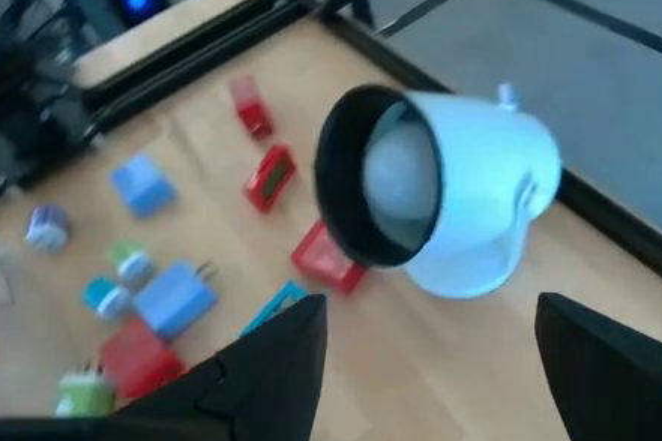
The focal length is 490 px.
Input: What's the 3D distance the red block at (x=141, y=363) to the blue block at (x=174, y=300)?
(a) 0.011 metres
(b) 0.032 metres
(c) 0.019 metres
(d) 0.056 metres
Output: d
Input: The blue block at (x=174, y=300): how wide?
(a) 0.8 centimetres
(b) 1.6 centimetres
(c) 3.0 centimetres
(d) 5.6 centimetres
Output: d
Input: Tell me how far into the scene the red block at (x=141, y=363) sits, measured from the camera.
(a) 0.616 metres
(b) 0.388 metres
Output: b
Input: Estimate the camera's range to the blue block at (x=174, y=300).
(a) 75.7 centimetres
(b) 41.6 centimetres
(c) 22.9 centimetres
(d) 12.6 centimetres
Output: b
